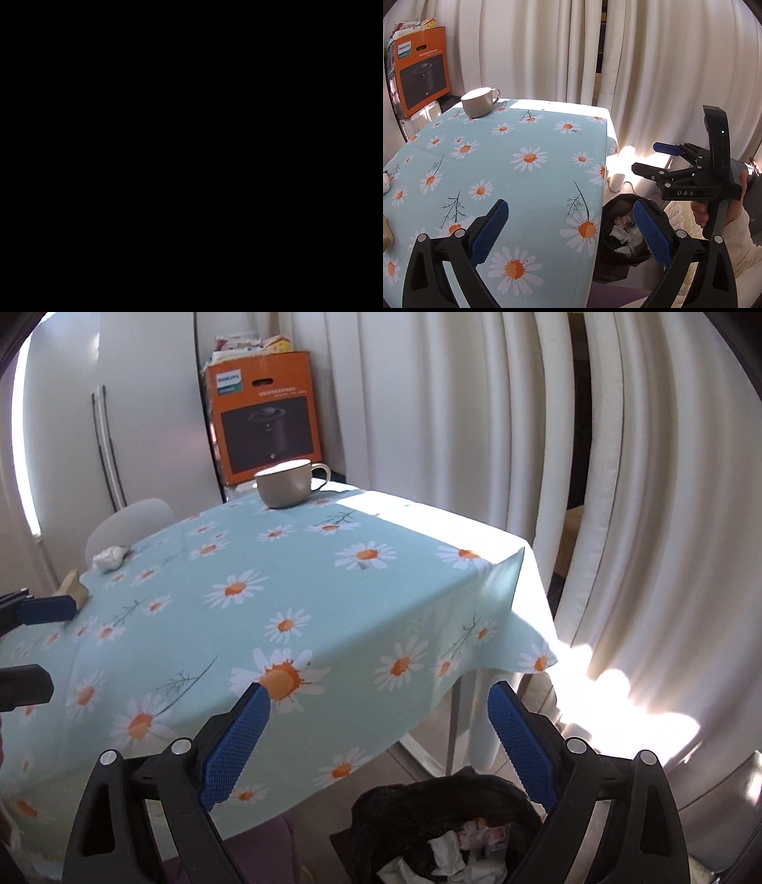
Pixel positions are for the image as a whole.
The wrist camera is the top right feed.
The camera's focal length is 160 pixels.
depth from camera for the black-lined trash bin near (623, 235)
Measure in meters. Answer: 0.514 m
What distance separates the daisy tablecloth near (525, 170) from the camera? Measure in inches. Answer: 9.6 in
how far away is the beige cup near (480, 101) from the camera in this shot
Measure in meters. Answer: 0.356 m
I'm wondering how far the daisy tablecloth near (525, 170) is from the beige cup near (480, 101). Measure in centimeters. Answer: 27.0 cm
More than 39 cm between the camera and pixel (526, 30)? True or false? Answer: true
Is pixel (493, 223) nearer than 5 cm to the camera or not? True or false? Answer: false
